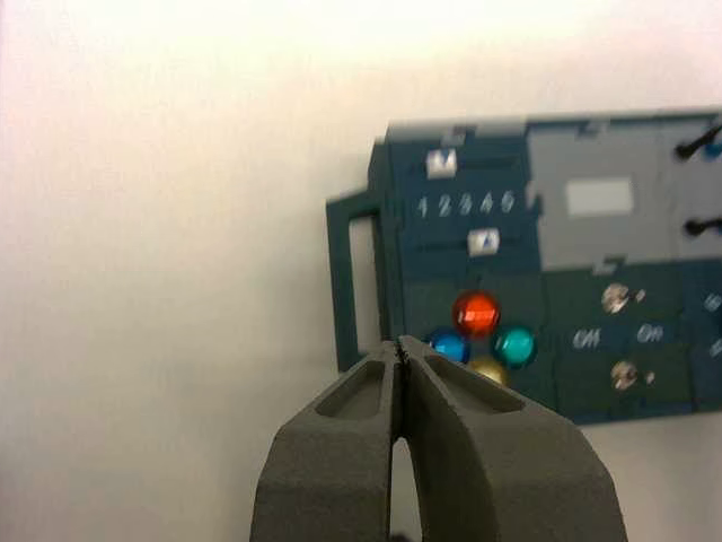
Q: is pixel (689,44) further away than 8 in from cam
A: yes
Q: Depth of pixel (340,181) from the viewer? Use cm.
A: 36.2 cm
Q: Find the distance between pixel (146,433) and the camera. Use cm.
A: 33.7 cm
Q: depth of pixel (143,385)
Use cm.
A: 34.1 cm
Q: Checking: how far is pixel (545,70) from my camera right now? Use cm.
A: 37.4 cm
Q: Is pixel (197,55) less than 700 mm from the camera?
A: yes
